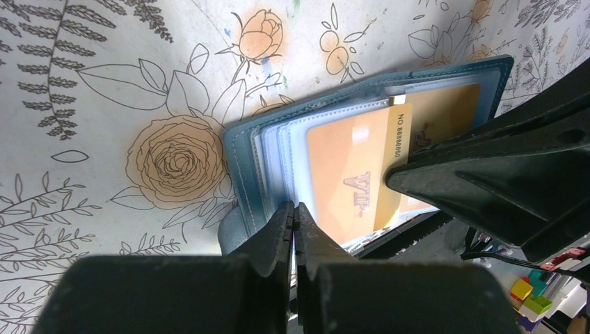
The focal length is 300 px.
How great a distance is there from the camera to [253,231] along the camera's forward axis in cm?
14.8

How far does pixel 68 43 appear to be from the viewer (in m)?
0.084

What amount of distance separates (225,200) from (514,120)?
144mm

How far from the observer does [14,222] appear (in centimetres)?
9.7

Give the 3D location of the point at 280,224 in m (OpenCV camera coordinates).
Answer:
(-0.006, 0.020, 0.108)

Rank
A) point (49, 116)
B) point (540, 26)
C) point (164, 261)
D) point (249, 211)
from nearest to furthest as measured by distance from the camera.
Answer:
1. point (164, 261)
2. point (49, 116)
3. point (249, 211)
4. point (540, 26)

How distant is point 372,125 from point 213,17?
8.3 cm

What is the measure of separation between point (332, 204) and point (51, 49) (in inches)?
5.04

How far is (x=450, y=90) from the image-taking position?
15.2 centimetres

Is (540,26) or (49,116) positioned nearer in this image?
(49,116)

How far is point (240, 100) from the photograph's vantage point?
0.119 m

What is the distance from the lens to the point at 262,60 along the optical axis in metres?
0.116

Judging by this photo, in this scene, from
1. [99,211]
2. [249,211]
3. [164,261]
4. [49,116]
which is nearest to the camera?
[164,261]

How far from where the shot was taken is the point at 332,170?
14.8 cm

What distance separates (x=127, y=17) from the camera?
88 mm

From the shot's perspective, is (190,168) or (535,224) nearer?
(190,168)

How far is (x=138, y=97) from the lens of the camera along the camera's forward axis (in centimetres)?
9.9

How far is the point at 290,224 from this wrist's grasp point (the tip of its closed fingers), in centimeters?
3.6

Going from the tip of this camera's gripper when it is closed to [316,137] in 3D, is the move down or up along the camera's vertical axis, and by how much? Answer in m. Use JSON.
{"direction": "up", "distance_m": 0.033}

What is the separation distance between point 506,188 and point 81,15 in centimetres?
18.5

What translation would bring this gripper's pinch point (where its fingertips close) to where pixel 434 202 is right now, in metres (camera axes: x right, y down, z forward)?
(0.078, -0.001, 0.014)

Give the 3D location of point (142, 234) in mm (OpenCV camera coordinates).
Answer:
(-64, 27, 123)

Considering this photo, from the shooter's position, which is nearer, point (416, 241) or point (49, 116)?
point (49, 116)

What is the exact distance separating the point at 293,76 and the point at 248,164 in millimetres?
42

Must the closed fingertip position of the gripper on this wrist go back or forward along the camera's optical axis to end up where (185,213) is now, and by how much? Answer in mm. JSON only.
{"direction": "back", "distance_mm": 20}

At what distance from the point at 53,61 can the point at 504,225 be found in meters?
0.205

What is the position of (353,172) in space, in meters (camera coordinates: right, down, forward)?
(0.029, 0.001, 0.154)
